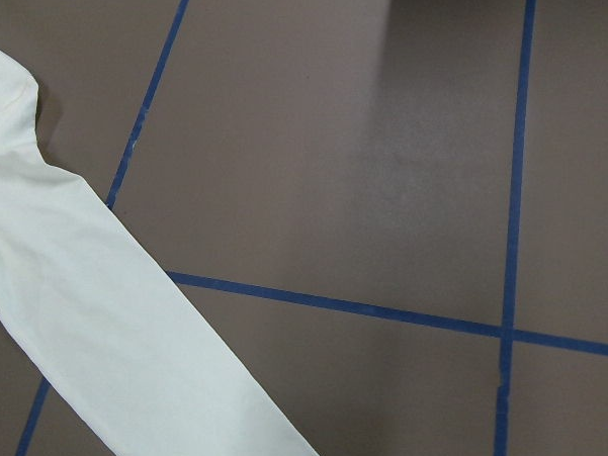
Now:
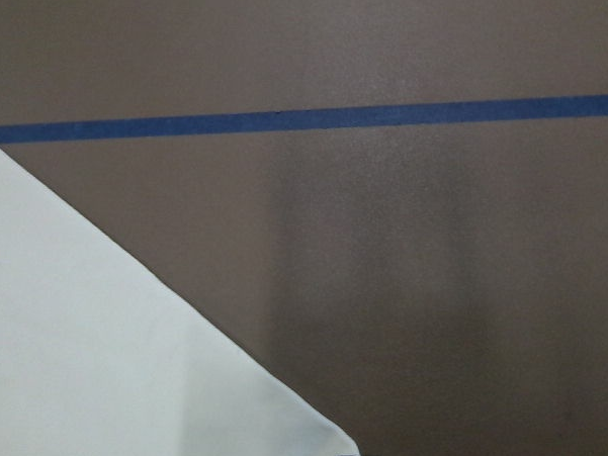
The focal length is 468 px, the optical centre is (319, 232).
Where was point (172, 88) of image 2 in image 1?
[265, 270]
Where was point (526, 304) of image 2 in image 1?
[410, 417]
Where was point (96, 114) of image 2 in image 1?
[226, 276]
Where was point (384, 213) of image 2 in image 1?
[357, 360]
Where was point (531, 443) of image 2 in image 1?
out of view
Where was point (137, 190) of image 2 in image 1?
[242, 323]
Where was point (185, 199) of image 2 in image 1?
[265, 333]
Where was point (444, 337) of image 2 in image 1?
[371, 425]
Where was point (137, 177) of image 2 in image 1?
[243, 316]
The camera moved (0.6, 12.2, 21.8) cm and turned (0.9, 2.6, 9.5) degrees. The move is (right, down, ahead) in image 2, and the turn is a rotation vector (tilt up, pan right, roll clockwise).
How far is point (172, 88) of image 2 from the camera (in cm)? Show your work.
In image 1: (265, 270)
Lens distortion: small
With the camera's turn undone = (265, 270) rotated by (-0.9, -2.6, -9.5) degrees = (251, 288)
Shift in y = 288 - 88 = 200 px
Pixels from centre = 288 - 232 = 56 px
Depth = (focal length × move down - pixels from centre × move ahead) / shift = (468 × 12.2 - 56 × 21.8) / 200 = (5709.6 - 1220.8) / 200 = 4488.8 / 200 = 22.4 cm
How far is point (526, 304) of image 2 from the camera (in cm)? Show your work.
In image 1: (410, 417)
Lens distortion: small
With the camera's turn undone = (410, 417) rotated by (-0.9, -2.6, -9.5) degrees = (418, 408)
Shift in x = 418 - 526 = -108 px
Pixels from centre = 418 - 319 = 99 px
Depth = (focal length × move right - pixels from centre × move ahead) / shift = (468 × 0.6 - 99 × 21.8) / (-108) = (280.8 - 2158.2) / (-108) = -1877.4 / (-108) = 17.4 cm
